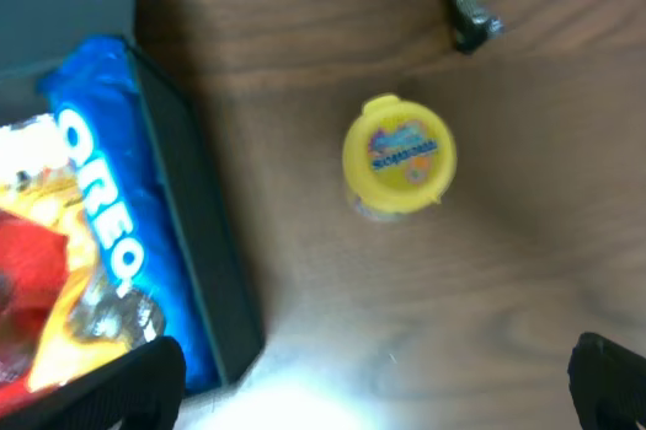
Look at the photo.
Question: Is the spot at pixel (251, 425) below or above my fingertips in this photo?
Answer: The spot at pixel (251, 425) appears below the fingertips in the photo.

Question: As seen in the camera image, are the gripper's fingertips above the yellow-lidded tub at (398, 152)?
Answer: No.

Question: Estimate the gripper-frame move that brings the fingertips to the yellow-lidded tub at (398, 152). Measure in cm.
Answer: The fingertips need to go 1.1 cm right, 2.0 cm up and 11.7 cm forward.

